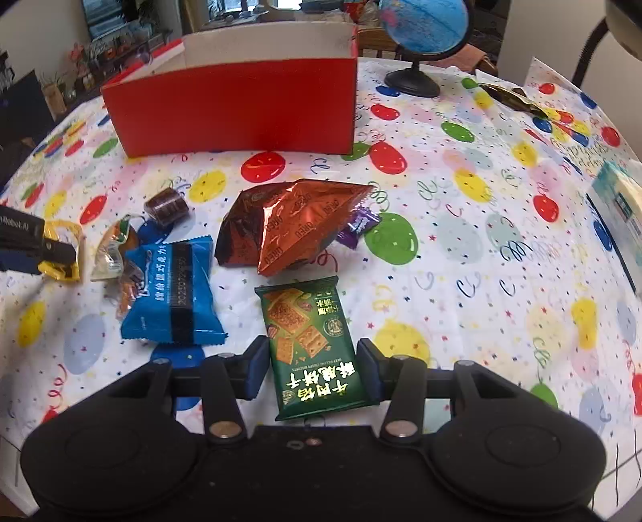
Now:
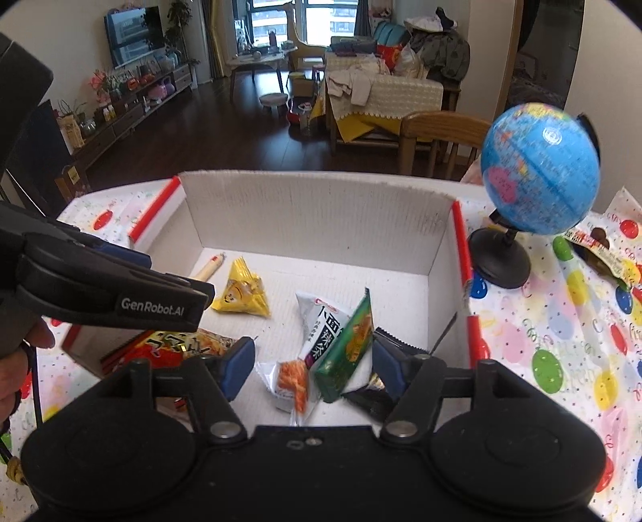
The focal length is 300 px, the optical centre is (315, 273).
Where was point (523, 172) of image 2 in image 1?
[397, 5]
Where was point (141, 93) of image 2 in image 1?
[118, 62]
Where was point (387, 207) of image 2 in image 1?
[313, 36]
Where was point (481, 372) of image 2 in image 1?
on the gripper
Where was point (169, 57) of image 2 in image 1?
[143, 28]
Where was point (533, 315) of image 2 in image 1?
[441, 108]
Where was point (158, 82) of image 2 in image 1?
[133, 52]
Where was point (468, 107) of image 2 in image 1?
hidden
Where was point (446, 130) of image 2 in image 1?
[387, 42]
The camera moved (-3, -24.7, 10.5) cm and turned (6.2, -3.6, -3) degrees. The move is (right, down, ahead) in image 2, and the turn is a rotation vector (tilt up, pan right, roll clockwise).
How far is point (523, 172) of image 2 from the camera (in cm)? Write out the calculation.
Match in image 1: (397, 5)
Lens distortion: too large to triangulate
Depth by eye: about 20.5 cm
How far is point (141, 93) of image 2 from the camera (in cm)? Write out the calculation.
Match in image 1: (118, 62)
Lens distortion: too large to triangulate
Depth by eye: about 250.3 cm
